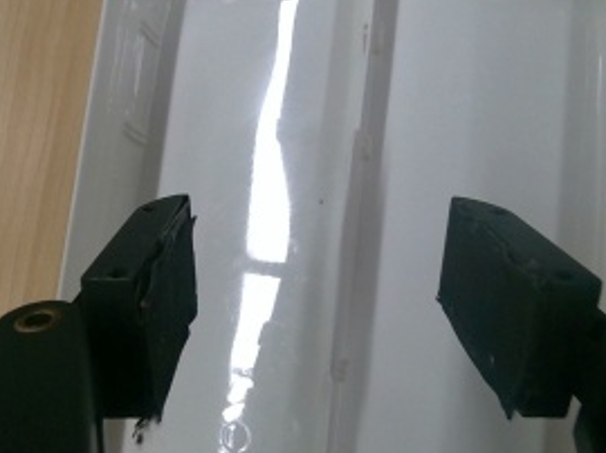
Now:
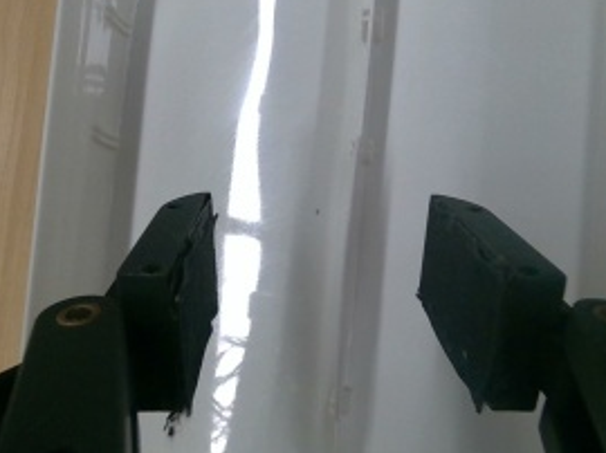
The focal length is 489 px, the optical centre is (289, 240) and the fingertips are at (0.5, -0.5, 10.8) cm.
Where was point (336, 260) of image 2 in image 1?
[334, 247]
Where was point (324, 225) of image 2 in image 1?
[326, 214]
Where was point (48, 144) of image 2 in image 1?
[85, 136]
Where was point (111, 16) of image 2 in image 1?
[144, 30]
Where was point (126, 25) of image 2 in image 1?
[157, 38]
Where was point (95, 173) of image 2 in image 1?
[124, 168]
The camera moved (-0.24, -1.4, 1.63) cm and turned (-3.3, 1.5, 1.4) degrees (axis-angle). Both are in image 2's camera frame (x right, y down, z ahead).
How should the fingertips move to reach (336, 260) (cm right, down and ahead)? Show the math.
In image 1: (334, 247)
Lens distortion: small
With the camera's turn undone = (334, 247) rotated by (3.3, -1.5, -1.4) degrees = (321, 218)
Shift in y = 218 − 260 = -42 px
Pixels from centre = 218 − 240 = -22 px
Depth = (focal length × move down − pixels from centre × move ahead) / shift = (489 × (-1.4) − (-22) × 1.63) / (-42) = (-684.6 − (-35.86)) / (-42) = -648.74 / (-42) = 15.4 cm
Right of the camera = (x − centre x) × depth / focal length = (336 − 289) × 15.4 / 489 = 1.5 cm
Down from the camera = (y − centre y) × depth / focal length = (260 − 240) × 15.4 / 489 = 0.6 cm
Offset = (right, down, depth) − fingertips = (1.5, 0.6, 15.4) − (0.5, -0.5, 10.8) = (1.0, 1.1, 4.6) cm
Between the fingers? no
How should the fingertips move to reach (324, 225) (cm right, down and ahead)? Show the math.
In image 1: (326, 214)
Lens distortion: small
With the camera's turn undone = (326, 214) rotated by (3.3, -1.5, -1.4) degrees = (312, 185)
Shift in y = 185 − 225 = -40 px
Pixels from centre = 185 − 240 = -55 px
Depth = (focal length × move down − pixels from centre × move ahead) / shift = (489 × (-1.4) − (-55) × 1.63) / (-40) = (-684.6 − (-89.65)) / (-40) = -594.95 / (-40) = 14.9 cm
Right of the camera = (x − centre x) × depth / focal length = (324 − 289) × 14.9 / 489 = 1.1 cm
Down from the camera = (y − centre y) × depth / focal length = (225 − 240) × 14.9 / 489 = -0.5 cm
Offset = (right, down, depth) − fingertips = (1.1, -0.5, 14.9) − (0.5, -0.5, 10.8) = (0.6, 0.0, 4.1) cm
Between the fingers? no
